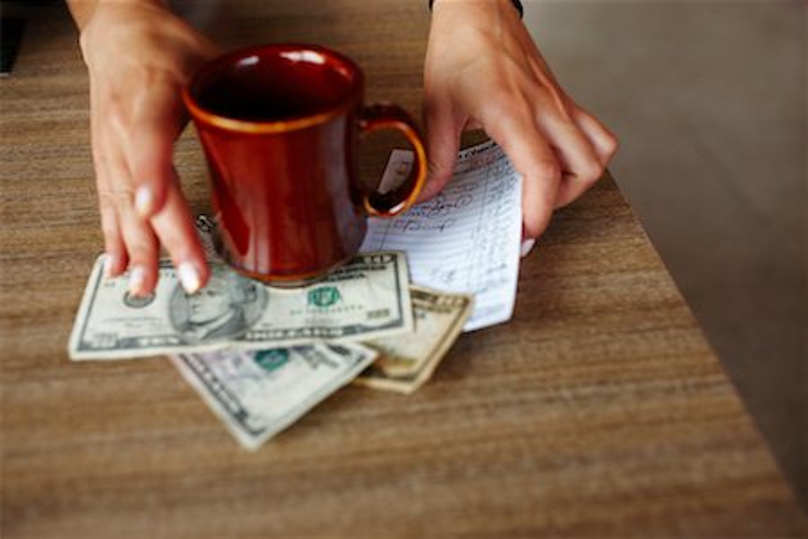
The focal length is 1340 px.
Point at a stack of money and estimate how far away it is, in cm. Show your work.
Position in the image: (277, 335)
Edges: (72, 338), (460, 331)
Apparent span = sqrt((460 - 72)**2 + (338 - 331)**2) = 388 px
True span ~ 17.2 cm
Depth = focal length * true span / apparent span = 1340 * 17.2 / 388 = 59.4 cm
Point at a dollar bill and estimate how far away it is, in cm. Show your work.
Position in the image: (241, 309)
Edges: (76, 324), (410, 299)
Apparent span = sqrt((410 - 76)**2 + (324 - 299)**2) = 335 px
True span ~ 15.2 cm
Depth = focal length * true span / apparent span = 1340 * 15.2 / 335 = 60.8 cm
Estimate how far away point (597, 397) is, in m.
0.573
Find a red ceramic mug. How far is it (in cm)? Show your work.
Position in the image: (291, 159)
Edges: (264, 45), (320, 275)
Apparent span = sqrt((320 - 264)**2 + (275 - 45)**2) = 237 px
True span ~ 10.4 cm
Depth = focal length * true span / apparent span = 1340 * 10.4 / 237 = 58.8 cm
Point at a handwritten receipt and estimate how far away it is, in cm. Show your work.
Position in the image: (462, 232)
Edges: (410, 151), (496, 322)
Apparent span = sqrt((496 - 410)**2 + (322 - 151)**2) = 191 px
True span ~ 9.4 cm
Depth = focal length * true span / apparent span = 1340 * 9.4 / 191 = 65.9 cm
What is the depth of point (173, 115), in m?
0.621
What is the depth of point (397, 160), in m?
0.722
